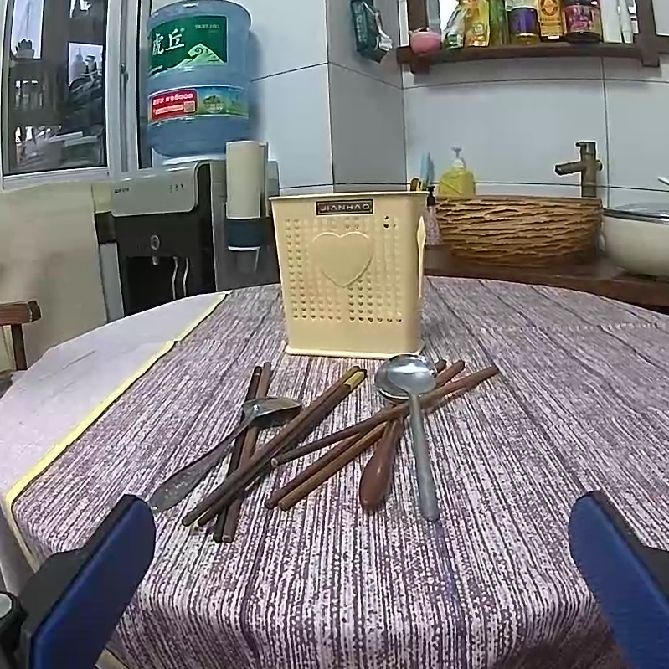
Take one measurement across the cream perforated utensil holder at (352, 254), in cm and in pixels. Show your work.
Actual span ≈ 13.3 cm
Opposite edges: (281, 278), (422, 274)
Apparent span = √((422 - 281)² + (278 - 274)²) = 141 px
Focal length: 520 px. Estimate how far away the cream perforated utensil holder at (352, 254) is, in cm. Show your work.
Depth = focal length × actual span / apparent span = 520 × 13.3 / 141 = 49.0 cm
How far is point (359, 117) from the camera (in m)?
1.22
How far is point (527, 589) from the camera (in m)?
0.19
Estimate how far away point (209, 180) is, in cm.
101.4
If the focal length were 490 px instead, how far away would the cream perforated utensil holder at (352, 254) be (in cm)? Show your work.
Depth = focal length × actual span / apparent span = 490 × 13.3 / 141 = 46.2 cm
